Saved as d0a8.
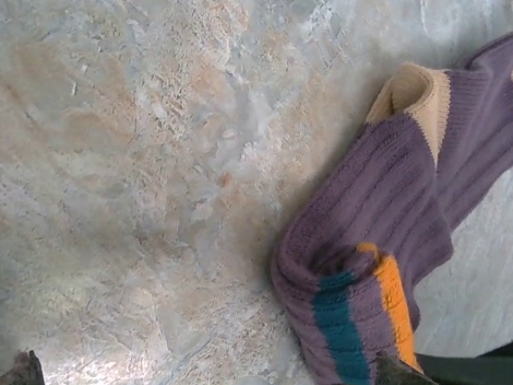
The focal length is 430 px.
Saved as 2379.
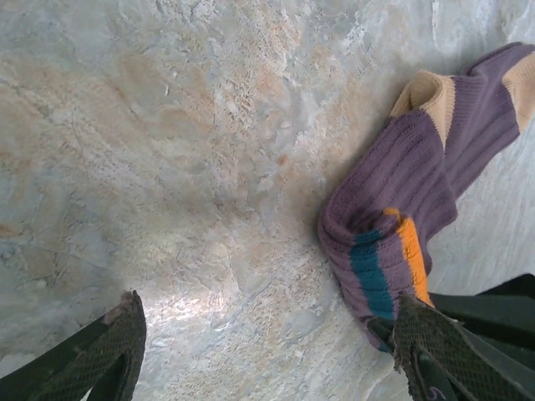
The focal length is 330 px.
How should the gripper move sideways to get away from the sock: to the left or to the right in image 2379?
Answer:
left
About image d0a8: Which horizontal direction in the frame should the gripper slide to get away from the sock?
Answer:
left
